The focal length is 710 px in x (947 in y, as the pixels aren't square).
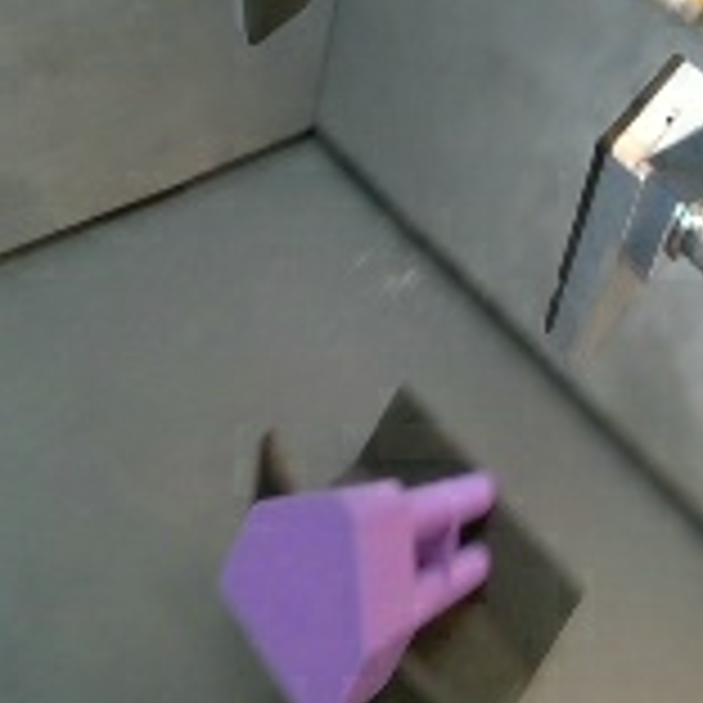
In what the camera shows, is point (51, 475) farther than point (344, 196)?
No

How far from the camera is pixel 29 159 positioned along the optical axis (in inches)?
16.63

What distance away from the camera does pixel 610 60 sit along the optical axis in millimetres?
479

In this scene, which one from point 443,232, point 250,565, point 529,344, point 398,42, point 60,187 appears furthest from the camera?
point 398,42

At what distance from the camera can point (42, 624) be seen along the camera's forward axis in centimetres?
31.2

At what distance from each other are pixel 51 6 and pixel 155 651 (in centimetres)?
29.9

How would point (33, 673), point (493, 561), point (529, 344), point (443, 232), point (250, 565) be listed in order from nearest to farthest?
point (250, 565), point (33, 673), point (493, 561), point (529, 344), point (443, 232)

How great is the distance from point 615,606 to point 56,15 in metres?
0.417

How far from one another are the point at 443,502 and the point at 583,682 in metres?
0.120

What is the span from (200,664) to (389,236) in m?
0.275

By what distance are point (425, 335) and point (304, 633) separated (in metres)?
0.259

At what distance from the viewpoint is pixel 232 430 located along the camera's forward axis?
1.281ft

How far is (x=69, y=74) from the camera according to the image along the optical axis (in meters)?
0.436

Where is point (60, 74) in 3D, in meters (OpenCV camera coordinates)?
(-0.181, -0.130, 0.432)

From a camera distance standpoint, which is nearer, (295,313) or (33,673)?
(33,673)

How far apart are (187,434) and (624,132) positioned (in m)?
0.315

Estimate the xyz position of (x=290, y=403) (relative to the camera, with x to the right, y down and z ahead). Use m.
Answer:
(-0.035, 0.022, 0.409)

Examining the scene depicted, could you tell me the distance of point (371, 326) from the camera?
1.503ft

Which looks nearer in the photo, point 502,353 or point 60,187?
point 60,187

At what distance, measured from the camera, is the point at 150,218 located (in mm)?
472

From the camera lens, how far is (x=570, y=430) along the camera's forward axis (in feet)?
1.458

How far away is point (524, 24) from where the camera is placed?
0.506 m

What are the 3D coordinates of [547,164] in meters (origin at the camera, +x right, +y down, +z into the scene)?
(0.136, -0.098, 0.483)
